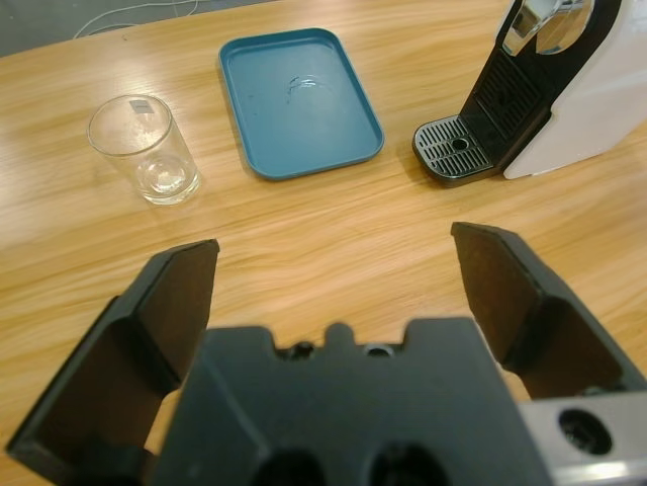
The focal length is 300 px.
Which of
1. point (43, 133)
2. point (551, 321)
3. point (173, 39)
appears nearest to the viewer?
point (551, 321)

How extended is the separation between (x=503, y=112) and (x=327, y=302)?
26.7cm

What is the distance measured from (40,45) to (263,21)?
1.85 meters

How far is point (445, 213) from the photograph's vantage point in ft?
1.14

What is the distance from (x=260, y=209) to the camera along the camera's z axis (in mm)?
334

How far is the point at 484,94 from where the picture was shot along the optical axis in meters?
0.32

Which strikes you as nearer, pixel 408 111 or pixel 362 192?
pixel 362 192

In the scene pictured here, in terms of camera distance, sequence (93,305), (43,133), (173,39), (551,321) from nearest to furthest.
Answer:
(551,321) < (93,305) < (43,133) < (173,39)

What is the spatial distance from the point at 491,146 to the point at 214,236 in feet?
1.06

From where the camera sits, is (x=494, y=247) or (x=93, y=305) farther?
(x=93, y=305)

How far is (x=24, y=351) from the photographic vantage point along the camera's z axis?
266mm

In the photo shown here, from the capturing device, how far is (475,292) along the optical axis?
0.332ft

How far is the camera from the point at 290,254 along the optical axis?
317 mm

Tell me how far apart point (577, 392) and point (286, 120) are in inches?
15.36

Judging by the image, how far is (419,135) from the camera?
355 mm

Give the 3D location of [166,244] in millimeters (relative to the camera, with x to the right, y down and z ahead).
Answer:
(-171, -19, 312)

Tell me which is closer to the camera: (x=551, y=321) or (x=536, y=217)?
(x=551, y=321)

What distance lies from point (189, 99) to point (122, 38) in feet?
0.52

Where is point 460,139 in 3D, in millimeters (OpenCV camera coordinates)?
(154, -146, 355)

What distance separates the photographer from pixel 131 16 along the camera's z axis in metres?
1.53

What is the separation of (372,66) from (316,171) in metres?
0.20

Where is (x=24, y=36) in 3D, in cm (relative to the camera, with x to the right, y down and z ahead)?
(-161.1, -118.7, 146.3)

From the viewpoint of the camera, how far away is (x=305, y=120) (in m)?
0.38
